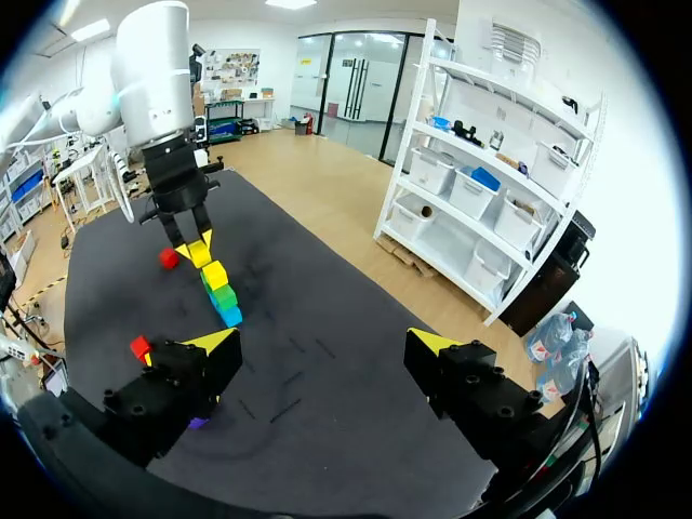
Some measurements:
Of the surface at (255,194) and the surface at (515,194), the one nearer the lens is the surface at (255,194).
From the camera's viewpoint, the closer of the surface at (520,187) and the surface at (306,82) is the surface at (520,187).
The front-to-back separation from the surface at (491,322) back to the surface at (284,132) is 2598 mm.
The surface at (515,194) lies at a distance from the surface at (520,187) of about 68 mm.
From the lens, the surface at (243,347) is about 328 mm away.
The 3D distance between the surface at (243,347) and the surface at (306,82) comes to 4677 mm.
